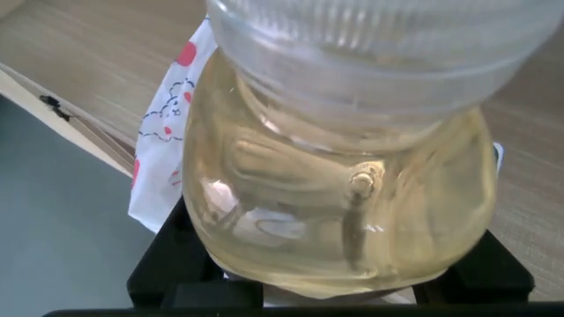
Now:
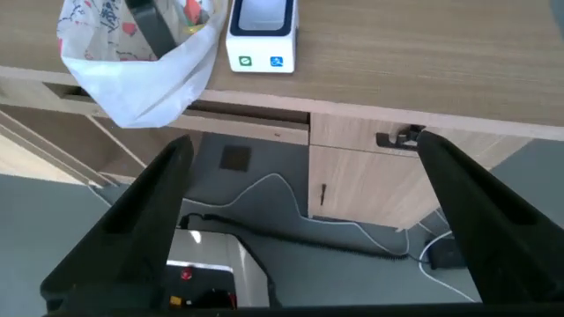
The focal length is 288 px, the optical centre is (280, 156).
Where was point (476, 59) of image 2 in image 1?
out of view
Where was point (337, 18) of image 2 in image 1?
[525, 183]
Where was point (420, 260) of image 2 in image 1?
out of view
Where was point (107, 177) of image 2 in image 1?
hidden
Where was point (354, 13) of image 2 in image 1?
[556, 182]
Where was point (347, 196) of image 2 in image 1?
out of view
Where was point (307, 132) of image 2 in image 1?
out of view
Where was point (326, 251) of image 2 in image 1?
out of view
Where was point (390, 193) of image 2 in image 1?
out of view
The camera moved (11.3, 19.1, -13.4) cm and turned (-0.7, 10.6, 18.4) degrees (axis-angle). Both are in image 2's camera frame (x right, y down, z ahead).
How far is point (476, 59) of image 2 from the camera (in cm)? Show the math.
Same point in image 1: out of view, so can't triangulate
Depth ≈ 45.0 cm
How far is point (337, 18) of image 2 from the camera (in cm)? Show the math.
Same point in image 1: (525, 183)
Lens distortion: small
With the camera's turn undone = (525, 183) rotated by (0.7, -10.6, -18.4) degrees = (442, 115)
Shift in x = 442 - 337 = 105 px
Pixels from centre = 442 - 280 = 162 px
Depth = (focal length × move right - pixels from centre × move ahead) / shift = (288 × 11.3 - 162 × (-13.4)) / 105 = (3254.4 - (-2170.8)) / 105 = 5425.2 / 105 = 51.7 cm
